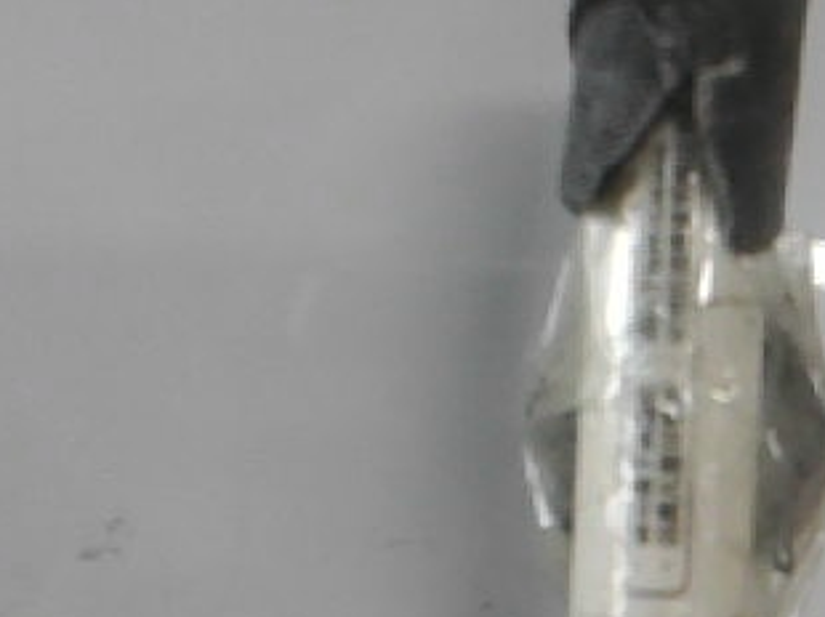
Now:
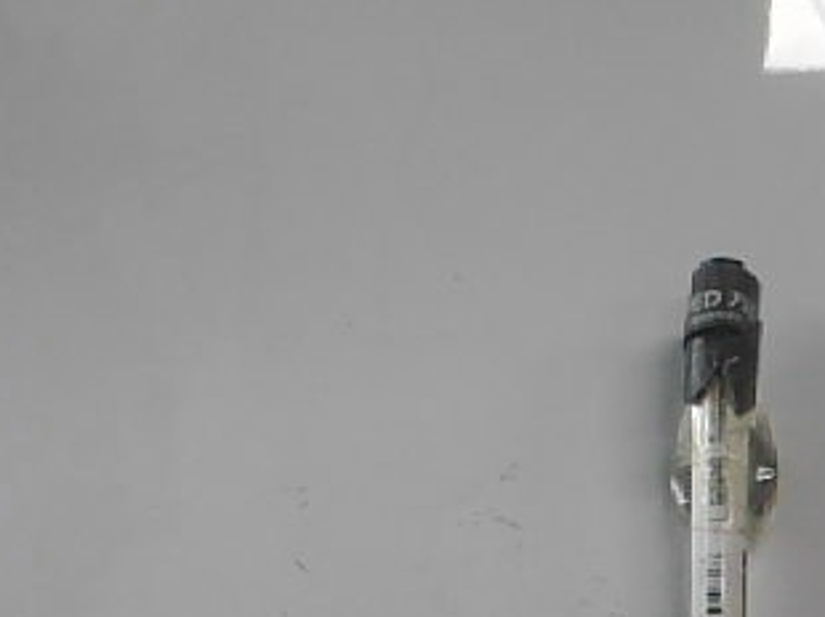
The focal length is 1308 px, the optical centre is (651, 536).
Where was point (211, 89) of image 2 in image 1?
out of view
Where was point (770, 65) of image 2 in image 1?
out of view
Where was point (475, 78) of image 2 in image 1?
out of view
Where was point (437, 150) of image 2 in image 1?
out of view
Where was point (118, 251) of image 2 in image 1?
out of view
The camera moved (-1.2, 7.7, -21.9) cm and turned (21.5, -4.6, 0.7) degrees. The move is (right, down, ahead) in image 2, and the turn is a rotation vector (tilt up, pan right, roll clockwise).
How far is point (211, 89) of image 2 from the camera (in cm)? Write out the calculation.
In image 1: out of view, so can't triangulate
Depth by eye ≈ 38.8 cm
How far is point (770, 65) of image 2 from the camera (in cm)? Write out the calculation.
In image 1: out of view, so can't triangulate
Depth by eye ≈ 39.4 cm
